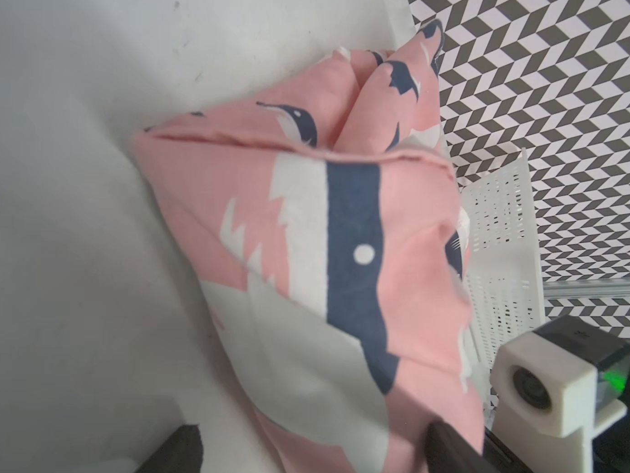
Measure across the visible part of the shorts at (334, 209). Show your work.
Real span ≈ 13.0 cm
Endpoints: (281, 81), (427, 430)
Span in the image = √((427 - 281)² + (430 - 81)²) = 378 px
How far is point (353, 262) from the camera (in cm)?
7.7
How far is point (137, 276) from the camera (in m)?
0.090
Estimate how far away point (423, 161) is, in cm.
8.1
